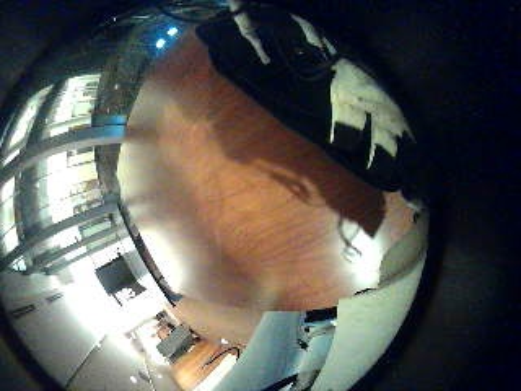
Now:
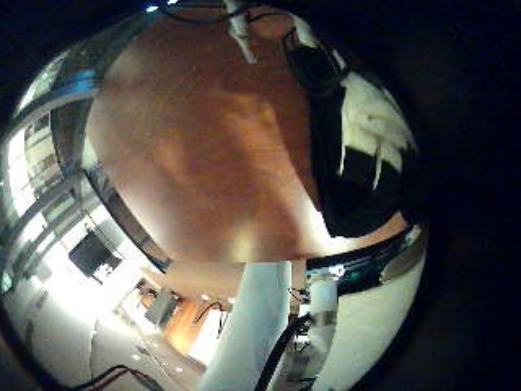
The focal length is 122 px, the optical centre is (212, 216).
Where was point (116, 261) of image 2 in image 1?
[140, 288]
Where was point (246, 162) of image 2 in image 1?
[200, 211]
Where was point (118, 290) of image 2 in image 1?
[135, 315]
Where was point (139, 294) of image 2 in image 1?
[157, 325]
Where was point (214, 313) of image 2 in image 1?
[228, 358]
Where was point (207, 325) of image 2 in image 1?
[219, 368]
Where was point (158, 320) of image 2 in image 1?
[170, 353]
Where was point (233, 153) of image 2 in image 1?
[191, 205]
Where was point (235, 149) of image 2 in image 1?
[192, 201]
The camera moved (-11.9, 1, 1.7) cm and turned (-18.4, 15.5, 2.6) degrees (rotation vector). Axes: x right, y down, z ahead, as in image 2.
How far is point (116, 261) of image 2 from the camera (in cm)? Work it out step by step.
Same point in image 1: (140, 288)
Lens distortion: too large to triangulate
Depth ≈ 456.5 cm
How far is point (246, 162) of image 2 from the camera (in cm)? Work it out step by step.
Same point in image 1: (200, 211)
Lens distortion: small
With the camera's turn undone = (200, 211) rotated by (18.4, -15.5, -2.6) degrees = (161, 169)
Shift in x = 161 − 246 = -85 px
Pixels from centre = 161 − 212 = -51 px
Depth = (focal length × move right − pixels from centre × move ahead) / shift = (122 × (-11.9) − (-51) × 1.7) / (-85) = (-1451.8 − (-86.7)) / (-85) = -1365.1 / (-85) = 16.1 cm
